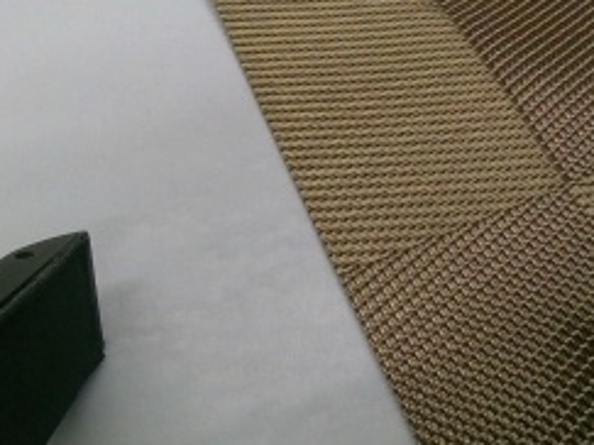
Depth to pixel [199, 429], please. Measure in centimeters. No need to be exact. about 9 cm
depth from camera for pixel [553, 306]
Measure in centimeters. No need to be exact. about 10 cm
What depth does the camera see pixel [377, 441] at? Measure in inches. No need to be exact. about 3 in
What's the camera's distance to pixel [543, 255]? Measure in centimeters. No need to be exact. about 10 cm
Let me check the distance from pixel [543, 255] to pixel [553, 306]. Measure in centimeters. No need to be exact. about 1 cm
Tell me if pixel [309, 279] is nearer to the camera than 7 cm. nope
